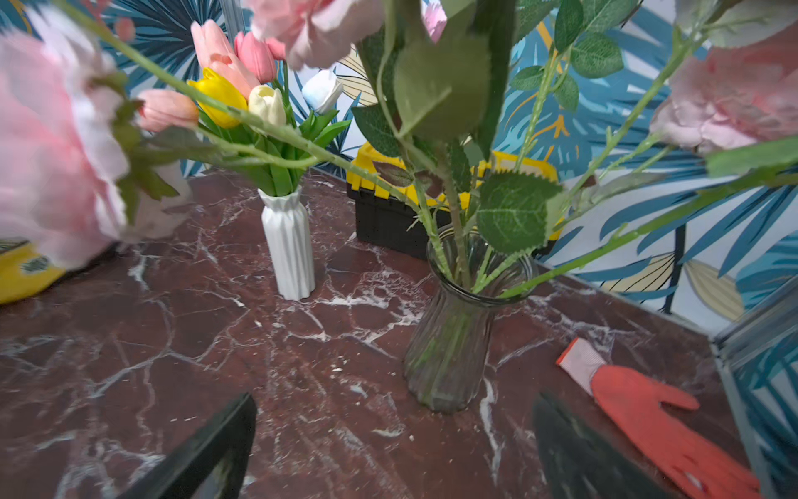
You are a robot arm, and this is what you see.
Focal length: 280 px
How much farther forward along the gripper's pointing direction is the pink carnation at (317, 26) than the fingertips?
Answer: 6.6 cm
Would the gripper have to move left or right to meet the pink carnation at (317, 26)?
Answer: Left
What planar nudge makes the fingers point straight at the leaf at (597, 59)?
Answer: 17.6 cm right and 11.4 cm up
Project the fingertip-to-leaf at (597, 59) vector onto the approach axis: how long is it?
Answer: 22.5 cm
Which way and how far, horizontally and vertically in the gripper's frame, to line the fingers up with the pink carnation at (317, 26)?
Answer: 2.9 cm left and 10.9 cm up
